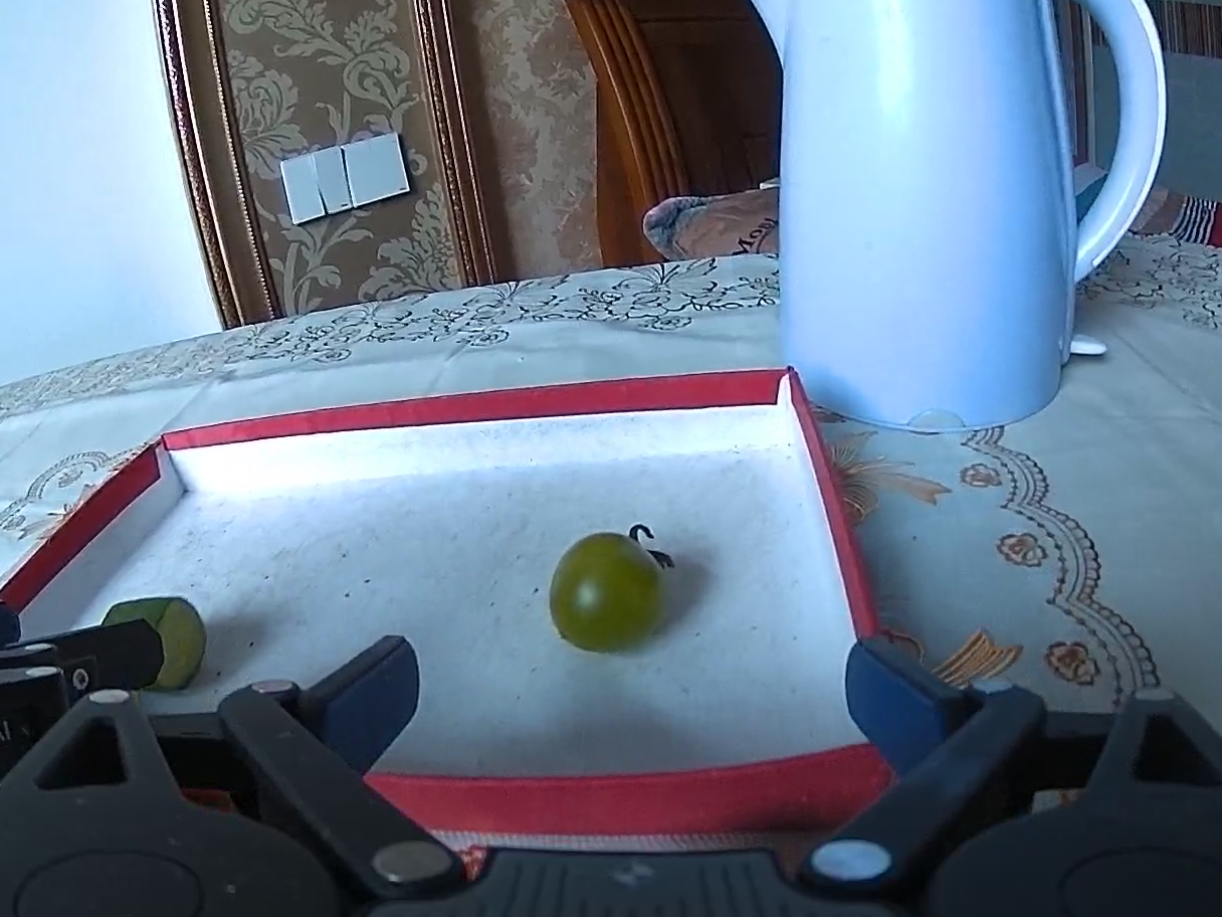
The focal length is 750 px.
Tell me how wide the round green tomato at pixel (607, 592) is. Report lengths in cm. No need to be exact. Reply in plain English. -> The physical width of the round green tomato at pixel (607, 592) comes out to 3 cm.
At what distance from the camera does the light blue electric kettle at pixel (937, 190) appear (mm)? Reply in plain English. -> The light blue electric kettle at pixel (937, 190) appears at a camera distance of 279 mm.
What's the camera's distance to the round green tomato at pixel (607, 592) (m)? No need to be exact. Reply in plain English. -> The round green tomato at pixel (607, 592) is at a depth of 0.20 m.
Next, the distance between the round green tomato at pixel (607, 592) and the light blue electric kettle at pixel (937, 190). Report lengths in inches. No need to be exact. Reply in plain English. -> Taking depth into account, the round green tomato at pixel (607, 592) and the light blue electric kettle at pixel (937, 190) are 8 in apart.
